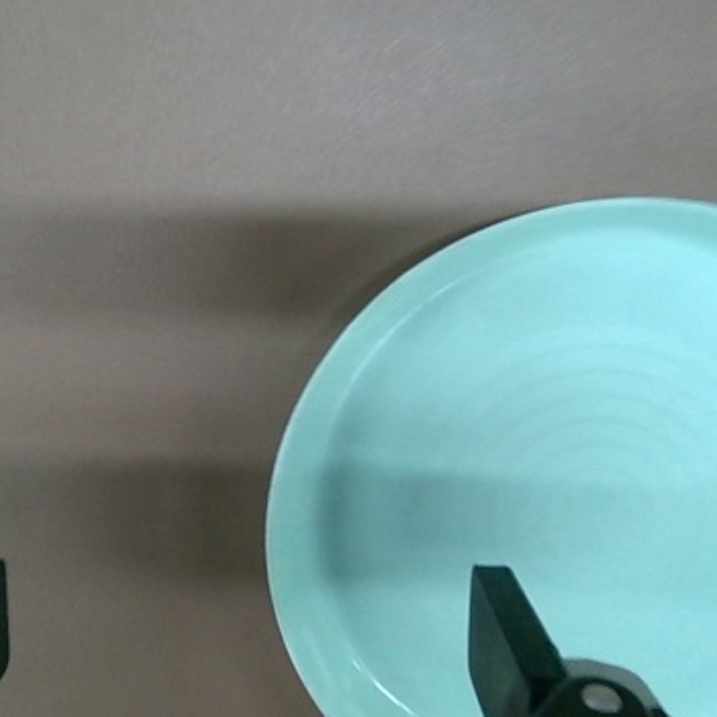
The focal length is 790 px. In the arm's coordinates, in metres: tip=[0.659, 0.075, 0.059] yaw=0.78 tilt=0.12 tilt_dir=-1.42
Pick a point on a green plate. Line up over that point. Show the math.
Green plate: pixel (628, 458)
Where the gripper would land: (268, 461)
Offset right in the picture ≈ 0.100 m
Offset up in the picture ≈ 0.002 m
Picture right, in the arm's axes = (cos(yaw), sin(yaw)) = (cos(0.78), sin(0.78)) = (0.711, 0.703)
Picture up, in the arm's axes = (-sin(yaw), cos(yaw)) = (-0.703, 0.711)
Move = offset right × picture right + offset up × picture up = 0.100 × (0.711, 0.703) + 0.002 × (-0.703, 0.711) = (0.070, 0.072) m
New position = tip + move = (0.659, 0.075) + (0.070, 0.072) = (0.729, 0.147) m
Length of the move = √(0.070² + 0.072²) = 0.100 m
Lined up before moving (within 0.02 m)? 0.100 ≥ 0.02, so no
